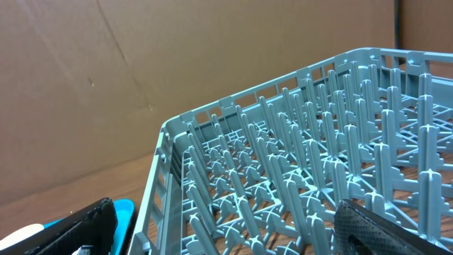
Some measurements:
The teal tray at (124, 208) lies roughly 40.3 centimeters from the fingertips.
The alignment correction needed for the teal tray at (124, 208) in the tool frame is 19.0 centimeters to the left and 24.8 centimeters down.
